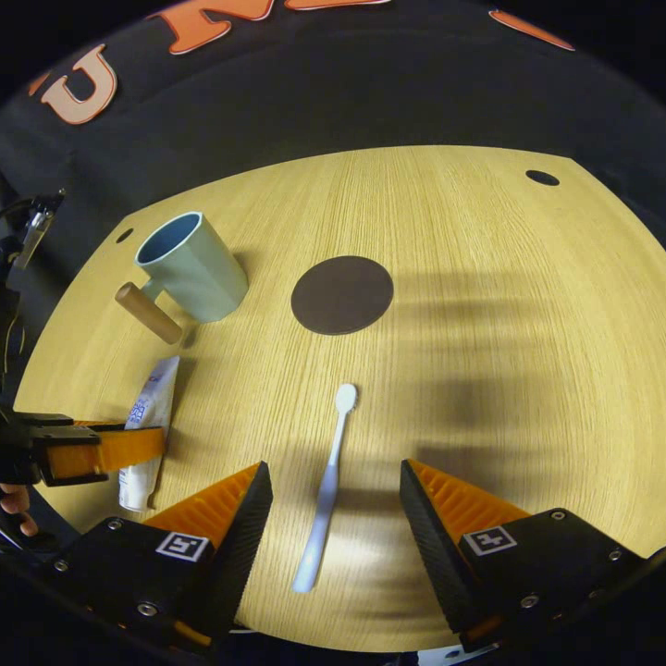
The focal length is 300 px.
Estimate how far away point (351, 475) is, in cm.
16.4
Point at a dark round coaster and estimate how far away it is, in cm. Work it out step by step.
Location: (343, 292)
Endpoints: (291, 295), (392, 295)
Size in pixels = 392 - 291 = 101 px
True size ≈ 8.4 cm
Distance from the camera = focal length × true size / size in pixels = 300 × 8.4 / 101 = 25.0 cm
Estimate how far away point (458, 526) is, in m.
0.076
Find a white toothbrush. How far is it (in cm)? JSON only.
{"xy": [347, 394], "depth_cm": 18.2}
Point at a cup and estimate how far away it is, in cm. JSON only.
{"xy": [187, 260], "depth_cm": 20.2}
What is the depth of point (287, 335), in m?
0.232
